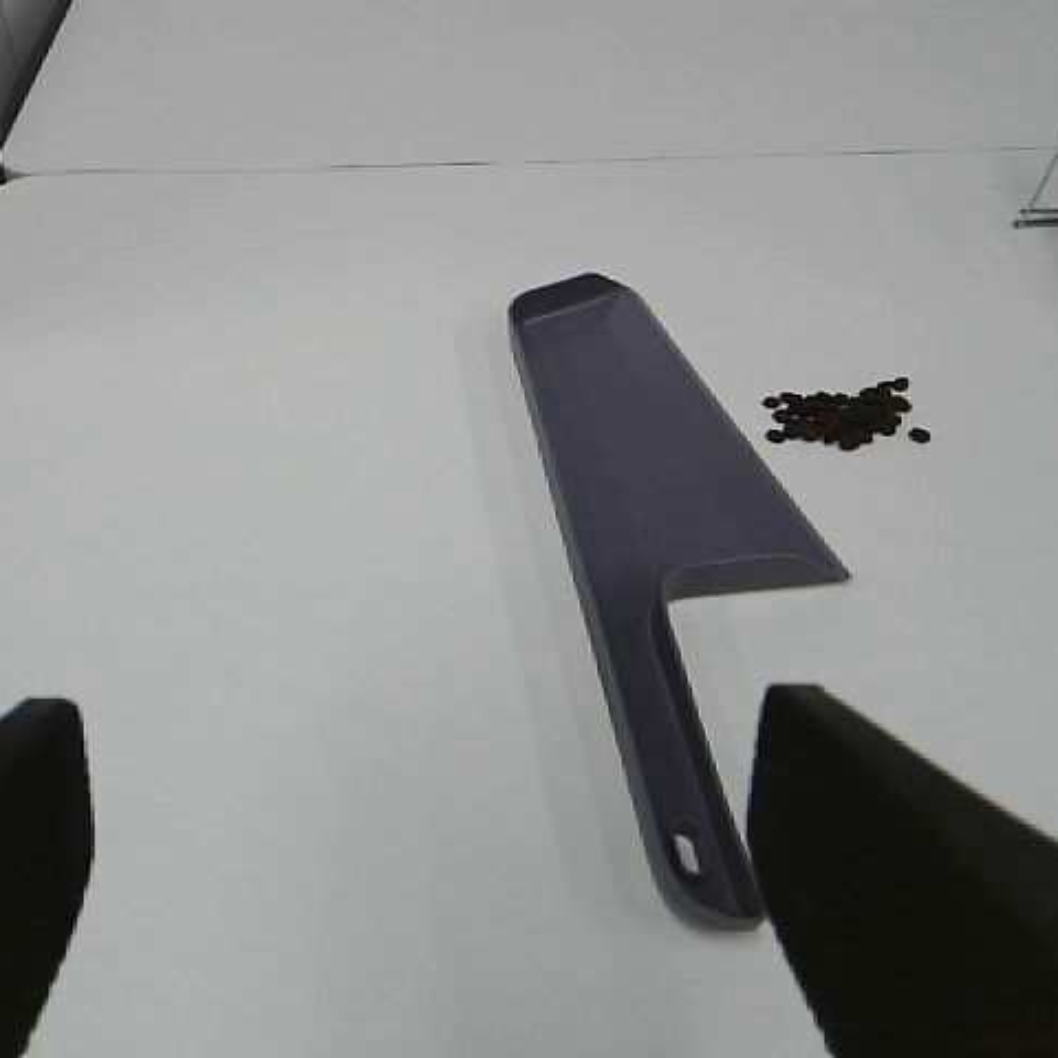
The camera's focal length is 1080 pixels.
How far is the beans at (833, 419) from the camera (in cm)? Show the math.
True size: about 6.4 cm
Opposite edges: (777, 427), (911, 409)
Apparent size = sqrt((911 - 777)^2 + (427 - 409)^2) = 135 px
Distance from the camera = focal length * true size / apparent size = 1080 * 6.4 / 135 = 51.2 cm
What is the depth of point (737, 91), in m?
0.70
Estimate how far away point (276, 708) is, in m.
0.41
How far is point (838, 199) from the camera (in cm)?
62.0
